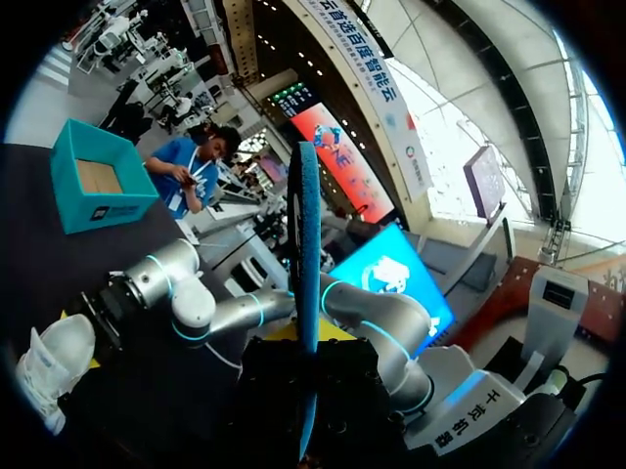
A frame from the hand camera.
[request] Compute the depth of the point at [398, 166] in camera coordinates.
a: 11 feet
b: 22 feet
[reply] b: 22 feet
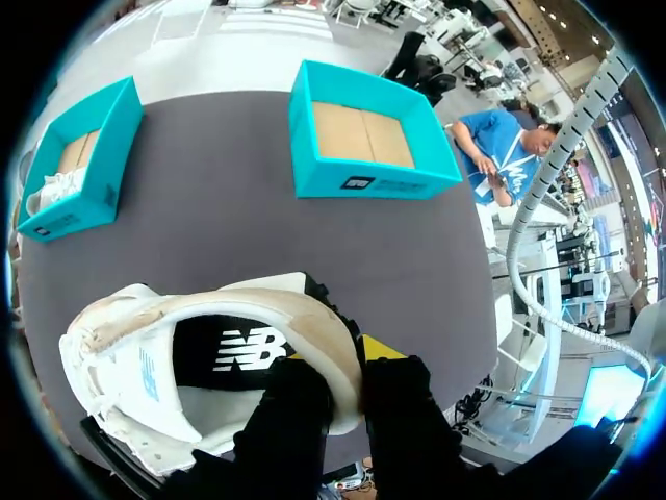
[request] Compute the depth of the point at [453, 120] in camera coordinates.
a: 8 feet
b: 4 feet
c: 1 foot
d: 2 feet
[reply] a: 8 feet
